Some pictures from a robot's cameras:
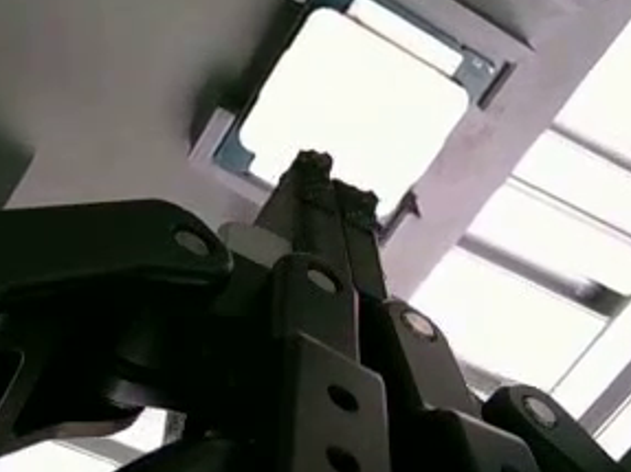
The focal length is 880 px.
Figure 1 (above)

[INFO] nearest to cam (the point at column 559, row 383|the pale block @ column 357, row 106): pale block @ column 357, row 106
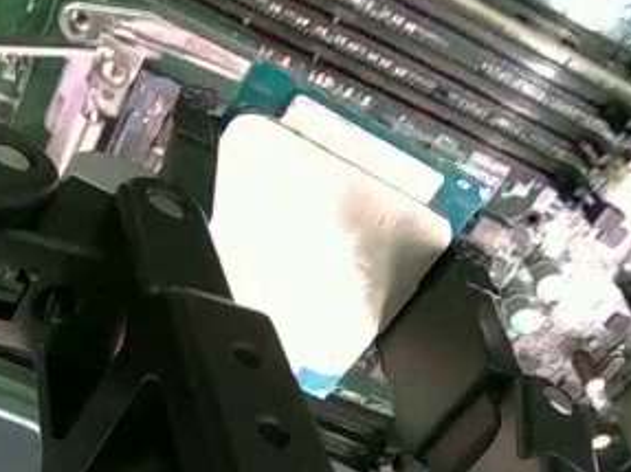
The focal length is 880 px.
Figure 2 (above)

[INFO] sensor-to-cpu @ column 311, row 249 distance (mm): 148
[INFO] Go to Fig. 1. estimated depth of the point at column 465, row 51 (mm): 202
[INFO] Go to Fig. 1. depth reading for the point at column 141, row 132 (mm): 220
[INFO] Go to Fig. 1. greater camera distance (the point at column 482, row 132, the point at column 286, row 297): point at column 482, row 132
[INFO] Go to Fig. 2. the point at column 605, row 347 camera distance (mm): 257
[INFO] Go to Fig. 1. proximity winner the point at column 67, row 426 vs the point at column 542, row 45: point at column 67, row 426
